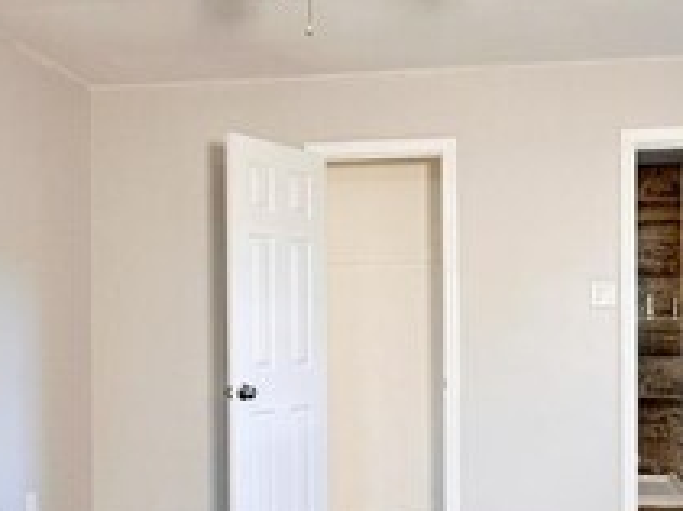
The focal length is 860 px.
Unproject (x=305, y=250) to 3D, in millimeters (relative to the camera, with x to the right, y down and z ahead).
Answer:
(-152, -11, 4036)

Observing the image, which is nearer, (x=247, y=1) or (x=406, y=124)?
(x=247, y=1)

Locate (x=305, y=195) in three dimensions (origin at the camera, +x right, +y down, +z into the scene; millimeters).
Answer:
(-151, -264, 4056)

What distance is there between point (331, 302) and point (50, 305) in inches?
59.8

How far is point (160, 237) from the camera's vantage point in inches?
171

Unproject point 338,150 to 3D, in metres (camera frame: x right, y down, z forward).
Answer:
(0.00, -0.49, 4.21)

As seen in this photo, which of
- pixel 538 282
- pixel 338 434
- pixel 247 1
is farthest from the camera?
pixel 338 434

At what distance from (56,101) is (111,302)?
3.20 ft

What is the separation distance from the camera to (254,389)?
371 cm

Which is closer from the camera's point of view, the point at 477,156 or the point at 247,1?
the point at 247,1

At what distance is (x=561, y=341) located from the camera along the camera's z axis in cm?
388

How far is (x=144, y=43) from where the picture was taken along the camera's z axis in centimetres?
380

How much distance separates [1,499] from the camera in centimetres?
358

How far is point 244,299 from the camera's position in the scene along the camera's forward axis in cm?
372

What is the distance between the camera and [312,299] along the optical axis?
405 centimetres

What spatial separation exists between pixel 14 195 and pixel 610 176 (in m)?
2.60

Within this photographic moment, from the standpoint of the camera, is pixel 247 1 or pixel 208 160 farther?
pixel 208 160

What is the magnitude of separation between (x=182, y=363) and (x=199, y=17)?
1666 mm

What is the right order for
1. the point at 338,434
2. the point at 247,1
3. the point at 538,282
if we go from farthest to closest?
1. the point at 338,434
2. the point at 538,282
3. the point at 247,1

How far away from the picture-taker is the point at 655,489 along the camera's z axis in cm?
564

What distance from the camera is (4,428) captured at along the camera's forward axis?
3.63 metres

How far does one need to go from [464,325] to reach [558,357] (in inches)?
18.0

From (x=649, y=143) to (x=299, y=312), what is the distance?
1777mm
